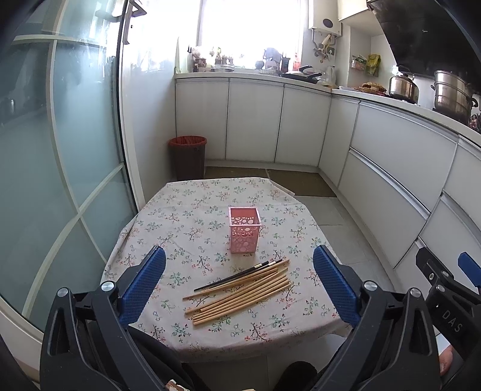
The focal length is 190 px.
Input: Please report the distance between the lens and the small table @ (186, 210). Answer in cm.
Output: ~57.9 centimeters.
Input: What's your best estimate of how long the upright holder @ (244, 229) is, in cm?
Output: ~11.5 centimeters.
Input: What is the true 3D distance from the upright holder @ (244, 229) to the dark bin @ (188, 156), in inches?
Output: ~35.5 inches.
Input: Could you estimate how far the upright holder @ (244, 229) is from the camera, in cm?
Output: ~41.8 centimeters.
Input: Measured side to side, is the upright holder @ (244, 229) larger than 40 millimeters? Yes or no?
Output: Yes.
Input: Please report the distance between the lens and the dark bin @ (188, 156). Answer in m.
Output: ~1.176 meters.
